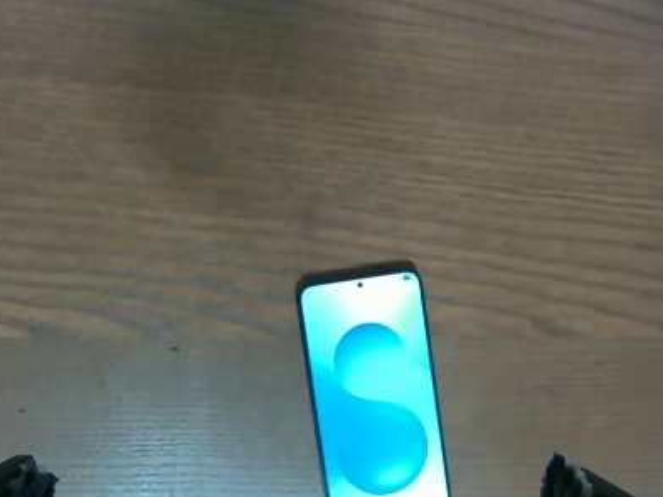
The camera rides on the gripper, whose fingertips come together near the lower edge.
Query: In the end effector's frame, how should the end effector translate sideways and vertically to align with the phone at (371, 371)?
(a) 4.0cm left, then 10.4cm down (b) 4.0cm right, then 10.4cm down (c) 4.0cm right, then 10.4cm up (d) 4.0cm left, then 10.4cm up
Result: (b) 4.0cm right, then 10.4cm down
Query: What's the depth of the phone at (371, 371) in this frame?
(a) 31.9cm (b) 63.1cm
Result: (a) 31.9cm
